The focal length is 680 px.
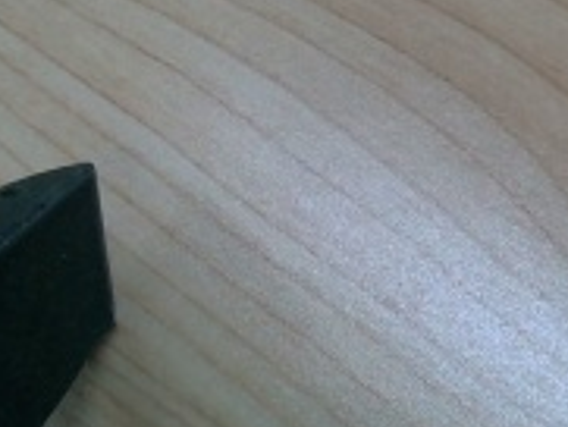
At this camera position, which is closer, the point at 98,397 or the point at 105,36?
the point at 98,397

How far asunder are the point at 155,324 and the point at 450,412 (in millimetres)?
44

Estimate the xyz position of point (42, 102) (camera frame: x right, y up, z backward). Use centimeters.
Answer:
(-4.0, 1.9, -11.9)

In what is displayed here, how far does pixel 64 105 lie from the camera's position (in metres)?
0.118

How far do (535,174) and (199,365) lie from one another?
0.058 m

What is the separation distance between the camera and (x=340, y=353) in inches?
3.89

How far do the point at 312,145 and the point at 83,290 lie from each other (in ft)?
0.139

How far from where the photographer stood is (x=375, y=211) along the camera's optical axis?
10.5 centimetres

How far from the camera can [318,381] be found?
9.8 cm

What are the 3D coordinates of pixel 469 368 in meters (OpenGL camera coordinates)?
(0.026, -0.022, -0.096)

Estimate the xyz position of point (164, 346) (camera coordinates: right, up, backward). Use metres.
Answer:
(-0.016, -0.019, -0.103)

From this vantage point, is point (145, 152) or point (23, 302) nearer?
point (23, 302)

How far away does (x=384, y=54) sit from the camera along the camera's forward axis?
11.4 centimetres

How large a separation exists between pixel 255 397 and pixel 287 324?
1.1 centimetres

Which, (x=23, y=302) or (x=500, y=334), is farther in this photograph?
(x=500, y=334)

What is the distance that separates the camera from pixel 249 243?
10.6 centimetres

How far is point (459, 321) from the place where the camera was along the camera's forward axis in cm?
9.8

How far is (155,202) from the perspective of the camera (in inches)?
4.34

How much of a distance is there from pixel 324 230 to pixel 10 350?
0.156ft

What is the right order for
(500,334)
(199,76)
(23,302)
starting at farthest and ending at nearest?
(199,76), (500,334), (23,302)

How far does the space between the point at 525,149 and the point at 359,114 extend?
1.08 inches

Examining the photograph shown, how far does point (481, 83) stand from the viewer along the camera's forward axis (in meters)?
0.109

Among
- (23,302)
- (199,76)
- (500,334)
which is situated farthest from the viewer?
(199,76)
